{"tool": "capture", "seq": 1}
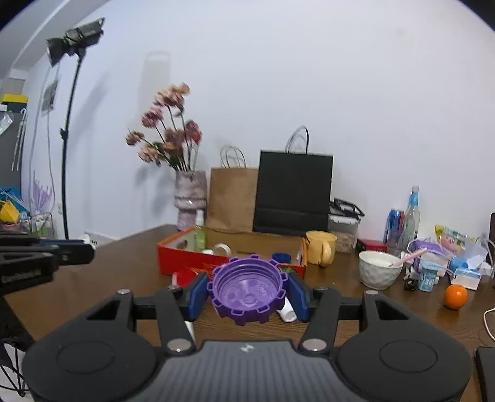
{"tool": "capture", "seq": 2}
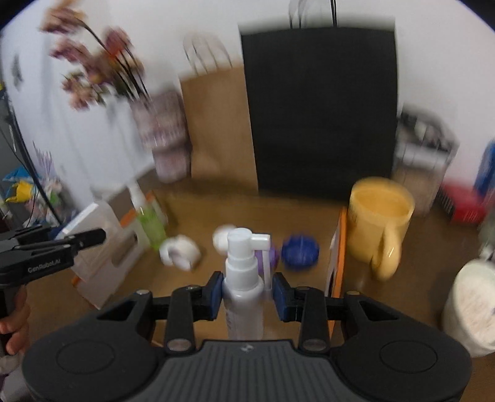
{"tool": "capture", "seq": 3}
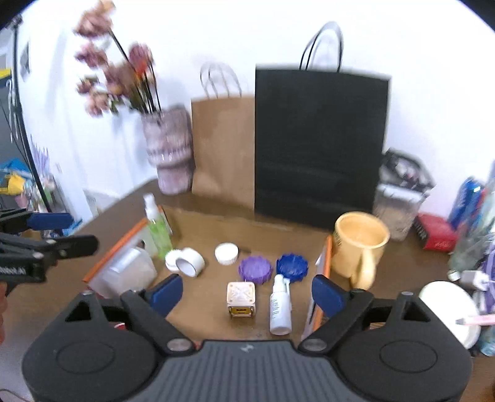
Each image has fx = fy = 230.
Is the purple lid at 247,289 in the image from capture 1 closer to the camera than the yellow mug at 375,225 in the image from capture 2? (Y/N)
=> Y.
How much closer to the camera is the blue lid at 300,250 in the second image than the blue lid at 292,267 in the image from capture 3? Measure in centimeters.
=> 5.9 cm.
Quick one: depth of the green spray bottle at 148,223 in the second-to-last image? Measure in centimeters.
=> 35.0 cm.
